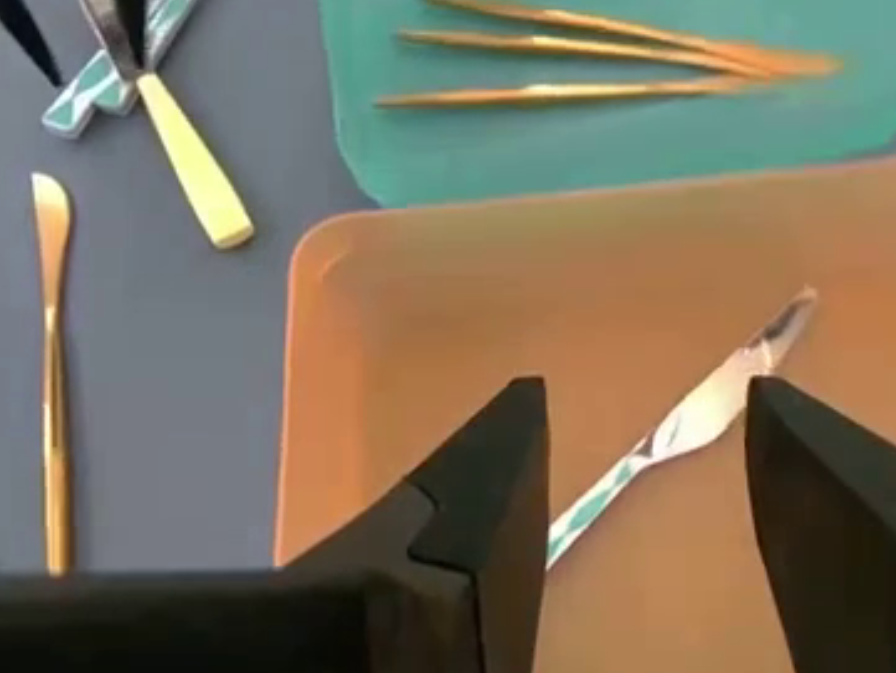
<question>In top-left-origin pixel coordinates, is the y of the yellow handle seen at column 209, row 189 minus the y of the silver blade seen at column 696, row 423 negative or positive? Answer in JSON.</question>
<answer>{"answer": "negative"}</answer>
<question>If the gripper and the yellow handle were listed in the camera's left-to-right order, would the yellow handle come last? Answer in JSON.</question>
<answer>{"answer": "no"}</answer>
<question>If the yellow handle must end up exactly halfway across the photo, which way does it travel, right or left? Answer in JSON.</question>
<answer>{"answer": "right"}</answer>
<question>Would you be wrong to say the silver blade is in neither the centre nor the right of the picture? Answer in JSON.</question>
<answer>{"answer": "yes"}</answer>
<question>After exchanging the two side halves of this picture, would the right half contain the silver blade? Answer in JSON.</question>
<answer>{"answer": "no"}</answer>
